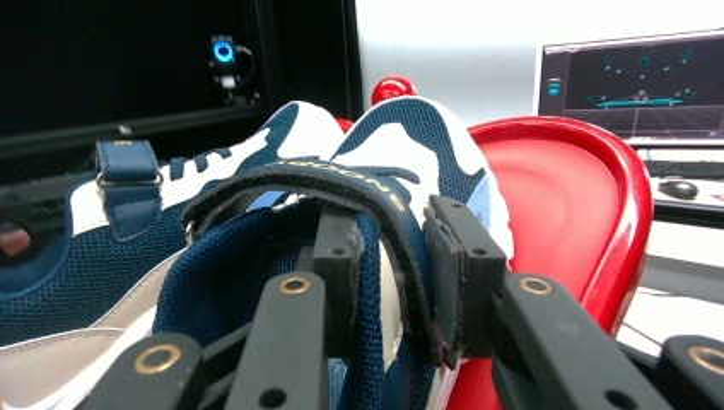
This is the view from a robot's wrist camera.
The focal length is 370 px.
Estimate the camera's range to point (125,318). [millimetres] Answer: ~157 mm
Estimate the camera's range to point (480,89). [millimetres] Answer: ~1452 mm
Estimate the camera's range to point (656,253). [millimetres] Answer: ~1375 mm
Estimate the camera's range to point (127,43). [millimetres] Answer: ~992 mm
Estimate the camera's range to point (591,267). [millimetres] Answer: ~156 mm
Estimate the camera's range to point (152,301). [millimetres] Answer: ~163 mm
